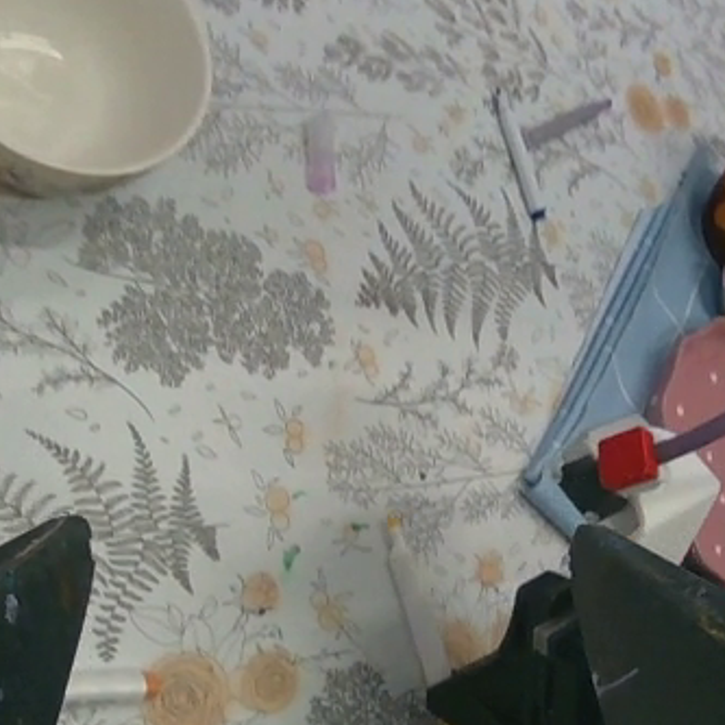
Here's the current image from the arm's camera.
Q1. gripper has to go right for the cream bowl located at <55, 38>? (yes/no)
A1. No.

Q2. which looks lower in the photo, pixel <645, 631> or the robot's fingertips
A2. Pixel <645, 631>.

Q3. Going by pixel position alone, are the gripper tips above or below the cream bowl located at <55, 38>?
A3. Below.

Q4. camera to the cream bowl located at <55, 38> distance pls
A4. 14.2 in.

